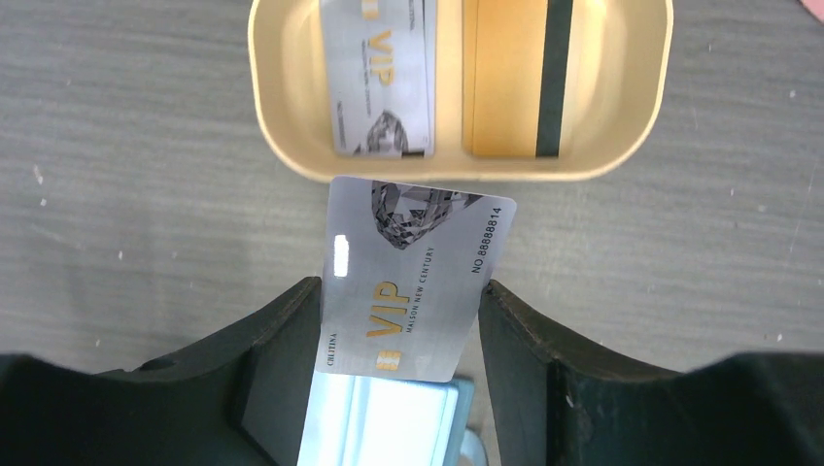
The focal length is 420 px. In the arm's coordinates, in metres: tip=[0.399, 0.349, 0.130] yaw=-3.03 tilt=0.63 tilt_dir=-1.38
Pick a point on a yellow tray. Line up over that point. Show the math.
Yellow tray: at (287, 121)
Where the gripper would land: (398, 289)
Offset right in the picture: about -0.067 m
Offset up in the picture: about 0.060 m
Picture right, in the arm's axes = (cos(yaw), sin(yaw)) = (cos(-3.03), sin(-3.03)) = (-0.994, -0.111)
Picture up, in the arm's axes = (-sin(yaw), cos(yaw)) = (0.111, -0.994)
Move = offset right * picture right + offset up * picture up = -0.067 * (-0.994, -0.111) + 0.060 * (0.111, -0.994) = (0.073, -0.052) m
Target = tip + move = (0.399, 0.349) + (0.073, -0.052) = (0.472, 0.297) m
Length of the move = sqrt(0.073^2 + (-0.052)^2) = 0.090 m
Already lined up (within 0.02 m)? 0.090 >= 0.02, so no
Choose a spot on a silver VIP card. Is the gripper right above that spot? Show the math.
Silver VIP card: at (418, 272)
Where the gripper would land: (398, 289)
Offset right in the picture: about 0.007 m
Offset up in the picture: about 0.010 m
Picture right, in the arm's axes = (cos(yaw), sin(yaw)) = (cos(-3.03), sin(-3.03)) = (-0.994, -0.111)
Picture up, in the arm's axes = (-sin(yaw), cos(yaw)) = (0.111, -0.994)
Move = offset right * picture right + offset up * picture up = 0.007 * (-0.994, -0.111) + 0.010 * (0.111, -0.994) = (-0.006, -0.011) m
Target = tip + move = (0.399, 0.349) + (-0.006, -0.011) = (0.393, 0.338) m
Length of the move = sqrt((-0.006)^2 + (-0.011)^2) = 0.013 m
Lined up (within 0.02 m)? 0.013 < 0.02, so yes
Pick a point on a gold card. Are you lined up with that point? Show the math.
Gold card: at (505, 78)
Where the gripper would land: (398, 289)
Offset right in the picture: about 0.051 m
Offset up in the picture: about 0.083 m
Picture right, in the arm's axes = (cos(yaw), sin(yaw)) = (cos(-3.03), sin(-3.03)) = (-0.994, -0.111)
Picture up, in the arm's axes = (-sin(yaw), cos(yaw)) = (0.111, -0.994)
Move = offset right * picture right + offset up * picture up = 0.051 * (-0.994, -0.111) + 0.083 * (0.111, -0.994) = (-0.041, -0.088) m
Target = tip + move = (0.399, 0.349) + (-0.041, -0.088) = (0.358, 0.261) m
Length of the move = sqrt((-0.041)^2 + (-0.088)^2) = 0.097 m
Lined up (within 0.02 m)? 0.097 >= 0.02, so no
